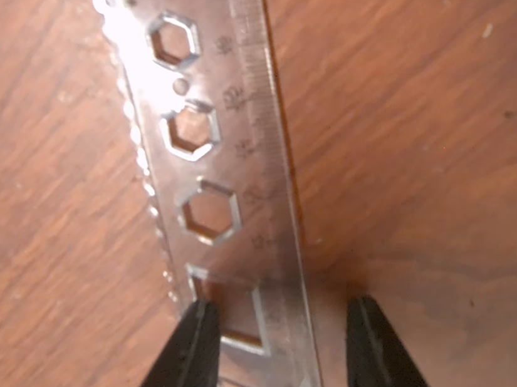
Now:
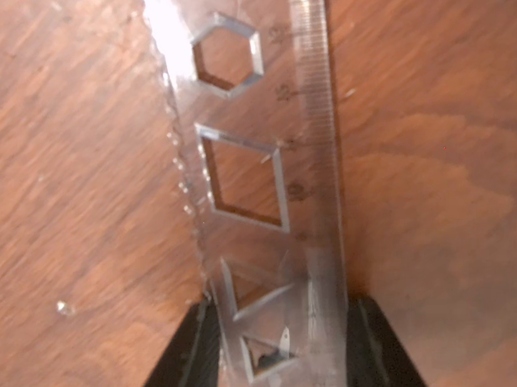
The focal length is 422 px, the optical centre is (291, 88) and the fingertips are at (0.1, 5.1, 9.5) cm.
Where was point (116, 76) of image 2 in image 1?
[122, 223]
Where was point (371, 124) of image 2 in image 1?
[336, 266]
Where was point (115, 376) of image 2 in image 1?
out of view
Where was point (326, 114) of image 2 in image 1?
[295, 259]
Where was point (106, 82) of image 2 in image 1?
[114, 228]
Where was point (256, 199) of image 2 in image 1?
[240, 326]
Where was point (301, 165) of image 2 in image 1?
[277, 299]
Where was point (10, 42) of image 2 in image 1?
[37, 196]
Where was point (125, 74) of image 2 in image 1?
[130, 222]
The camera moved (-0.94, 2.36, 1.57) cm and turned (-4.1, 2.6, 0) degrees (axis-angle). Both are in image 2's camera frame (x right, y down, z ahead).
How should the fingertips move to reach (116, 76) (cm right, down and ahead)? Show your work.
Match in image 1: (122, 223)
Lens distortion: small, but non-square pixels can throw off triangulation
Depth by eye ~ 7.8 cm
Right of the camera = (x - centre x) * depth / focal length = (116 - 291) * 7.8 / 422 = -3.2 cm
Down from the camera = (y - centre y) * depth / focal length = (76 - 88) * 7.8 / 422 = -0.2 cm
From the fingertips = (right, down, depth) - fingertips = (-3.2, -0.2, 7.8) - (0.1, 5.1, 9.5) = (-3.3, -5.3, -1.7) cm
Between the fingers? no
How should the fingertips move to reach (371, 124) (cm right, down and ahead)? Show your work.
Match in image 1: (336, 266)
Lens distortion: small, but non-square pixels can throw off triangulation
Depth by eye ~ 8.0 cm
Right of the camera = (x - centre x) * depth / focal length = (371 - 291) * 8.0 / 422 = 1.5 cm
Down from the camera = (y - centre y) * depth / focal length = (124 - 88) * 8.0 / 422 = 0.7 cm
From the fingertips = (right, down, depth) - fingertips = (1.5, 0.7, 8.0) - (0.1, 5.1, 9.5) = (1.4, -4.4, -1.5) cm
Between the fingers? no
